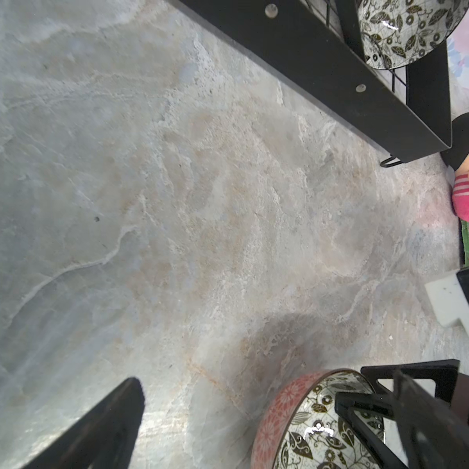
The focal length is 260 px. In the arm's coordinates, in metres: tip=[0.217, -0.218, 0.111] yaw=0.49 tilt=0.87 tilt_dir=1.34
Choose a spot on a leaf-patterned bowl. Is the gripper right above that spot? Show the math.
Leaf-patterned bowl: at (305, 438)
Spot straight below the gripper: (177, 339)
Gap right in the picture ~ 0.109 m
Gap up in the picture ~ -0.087 m
Picture right, in the arm's axes = (cos(yaw), sin(yaw)) = (cos(0.49), sin(0.49)) = (0.882, 0.471)
Picture up, in the arm's axes = (-sin(yaw), cos(yaw)) = (-0.471, 0.882)
Move = gap right * picture right + gap up * picture up = 0.109 * (0.882, 0.471) + (-0.087) * (-0.471, 0.882) = (0.137, -0.025) m
Goal = tip + move = (0.217, -0.218) + (0.137, -0.025) = (0.354, -0.243) m
Length of the move = sqrt(0.137**2 + (-0.025)**2) = 0.139 m
Lined up (within 0.02 m)? 0.139 >= 0.02, so no
